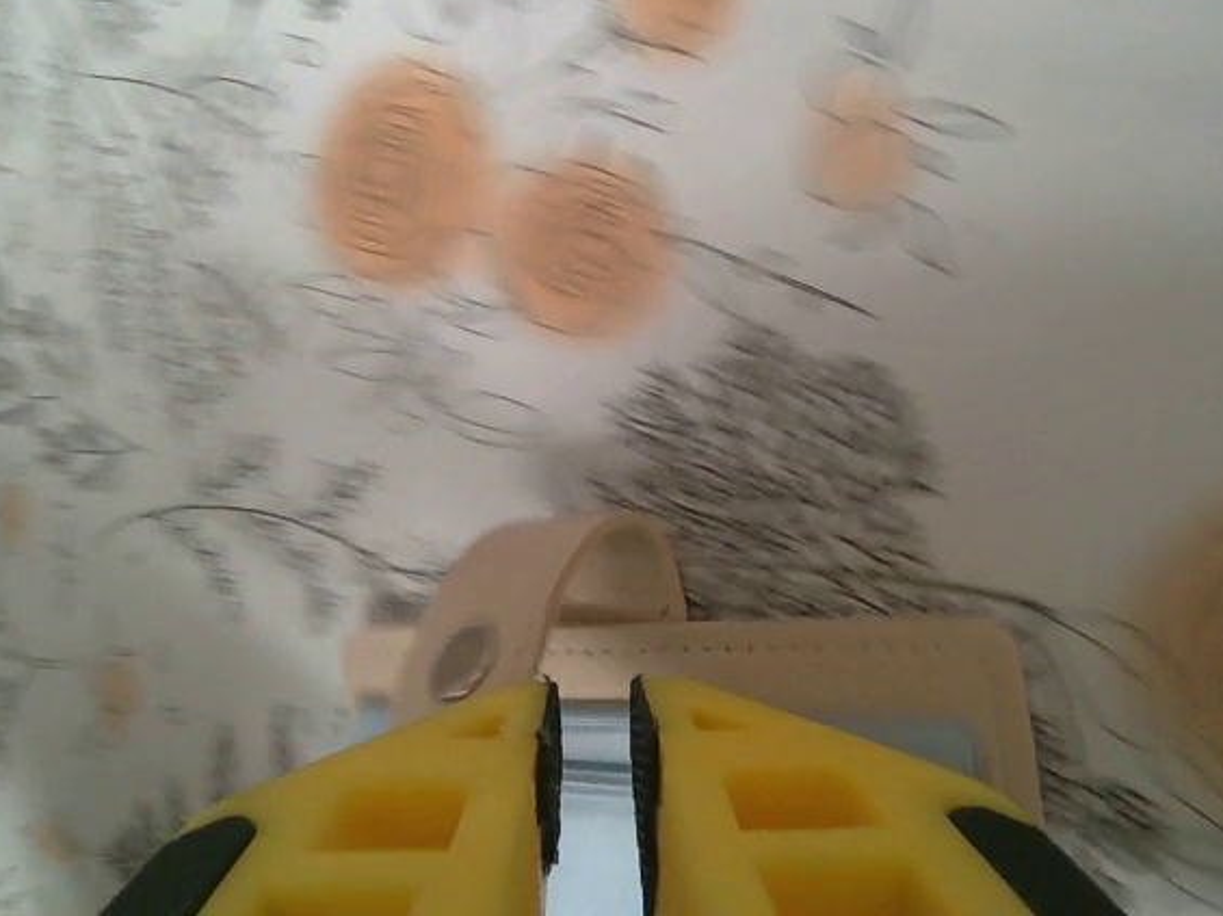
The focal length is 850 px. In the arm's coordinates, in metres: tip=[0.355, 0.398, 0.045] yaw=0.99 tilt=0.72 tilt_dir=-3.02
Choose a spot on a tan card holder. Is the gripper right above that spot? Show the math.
Tan card holder: at (602, 570)
Where the gripper would land: (664, 681)
Gap right in the image ≈ -0.011 m
Gap up in the image ≈ 0.013 m
Image right, in the arm's axes = (cos(yaw), sin(yaw)) = (cos(0.99), sin(0.99)) = (0.549, 0.836)
Image up, in the arm's axes = (-sin(yaw), cos(yaw)) = (-0.836, 0.549)
Move = gap right * image right + gap up * image up = -0.011 * (0.549, 0.836) + 0.013 * (-0.836, 0.549) = (-0.017, -0.002) m
New position = tip + move = (0.355, 0.398) + (-0.017, -0.002) = (0.338, 0.396) m
Distance to move = sqrt((-0.017)^2 + (-0.002)^2) = 0.017 m
Lined up (within 0.02 m)? 0.017 < 0.02, so yes
